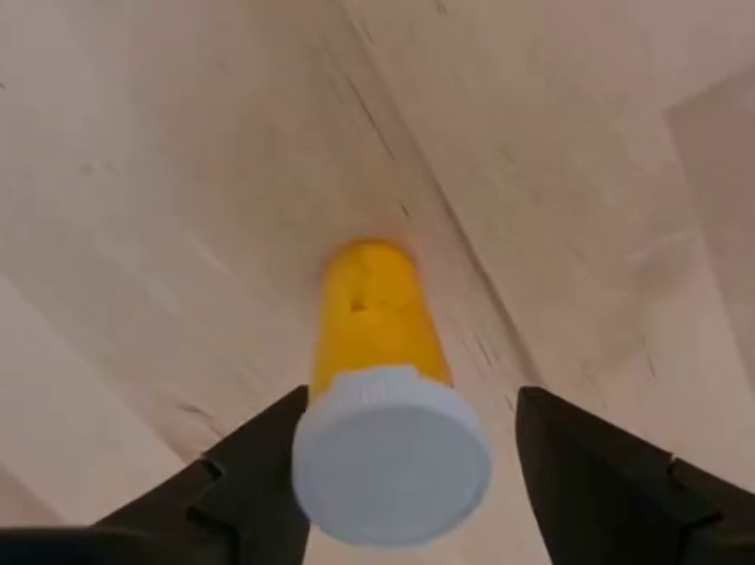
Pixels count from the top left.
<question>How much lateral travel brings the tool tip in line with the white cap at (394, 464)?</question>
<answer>left by 0.8 cm</answer>
